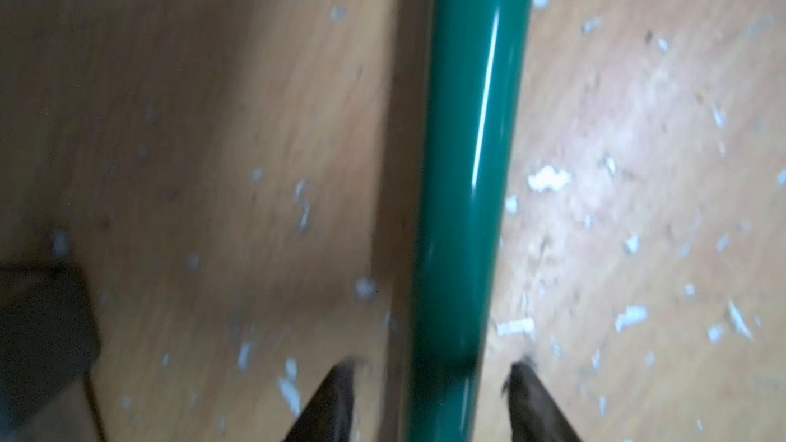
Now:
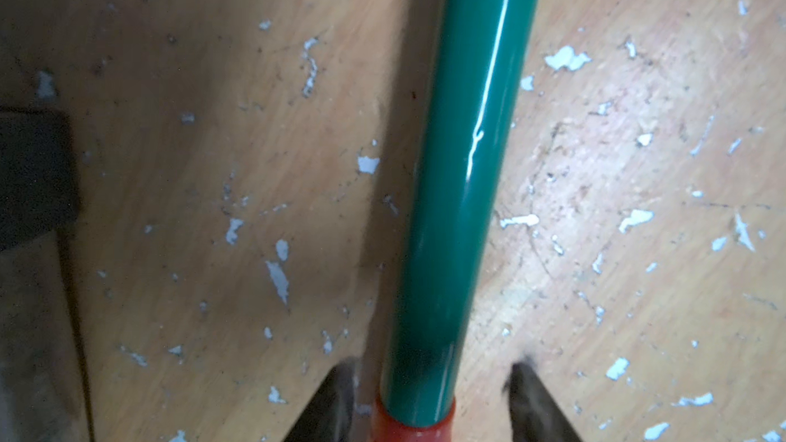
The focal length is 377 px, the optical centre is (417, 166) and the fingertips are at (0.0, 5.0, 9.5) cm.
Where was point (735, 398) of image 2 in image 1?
out of view
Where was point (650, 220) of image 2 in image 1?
[645, 316]
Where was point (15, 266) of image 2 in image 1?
[47, 422]
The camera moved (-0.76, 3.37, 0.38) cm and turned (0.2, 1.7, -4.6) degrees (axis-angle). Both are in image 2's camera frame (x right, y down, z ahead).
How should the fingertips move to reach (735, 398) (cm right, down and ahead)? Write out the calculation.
In image 1: out of view, so can't triangulate
Depth: about 12.9 cm
Right of the camera: about 10.9 cm
Down from the camera: about 7.5 cm
Offset = (right, down, depth) - fingertips = (10.9, 7.5, 12.9) - (0.0, 5.0, 9.5) = (10.9, 2.5, 3.4) cm
Would the fingertips close on that exact spot? no
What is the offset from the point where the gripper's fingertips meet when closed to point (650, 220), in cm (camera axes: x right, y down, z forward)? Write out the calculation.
In image 1: (645, 316)
Lens distortion: small
Without the rotation = (645, 316) rotated by (-0.2, -1.7, 4.6) degrees = (618, 332)
Parallax in y = 332 - 220 = 112 px
Pixels from centre = 332 - 166 = 166 px
Depth = (focal length * move down - pixels from centre * move ahead) / parallax = (377 * 3.37 - 166 * 0.38) / 112 = (1270.49 - 63.08) / 112 = 1207.41 / 112 = 10.8 cm
Right of the camera = (x - centre x) * depth / focal length = (650 - 417) * 10.8 / 377 = 6.7 cm
Down from the camera = (y - centre y) * depth / focal length = (220 - 166) * 10.8 / 377 = 1.5 cm
Offset = (right, down, depth) - fingertips = (6.7, 1.5, 10.8) - (0.0, 5.0, 9.5) = (6.7, -3.5, 1.3) cm
Would the fingertips close on that exact spot? no
